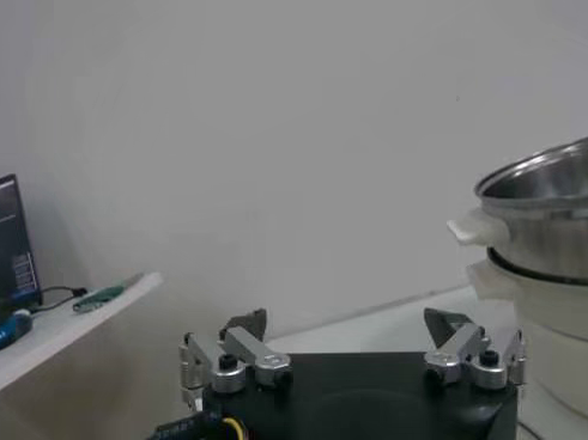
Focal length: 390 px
The camera sees the spot at column 225, row 133 at a depth of 28 inches.
Checking the spot at column 145, row 393 against the spot at column 298, row 87, the farther from the camera turns out to be the spot at column 145, row 393.
The distance from the camera to the spot at column 126, row 132 comes out to 29 inches.
The depth of the spot at column 425, row 105 is 26 inches.
The distance between the lens and the spot at column 553, row 140 is 25 inches.
The distance from the camera to the spot at column 374, row 176 is 27 inches.
Going straight from the spot at column 126, row 132 to the spot at column 374, row 176 covers 18 inches.
A straight line from the spot at column 298, row 87 to the spot at column 425, row 105 would be 9 inches long.
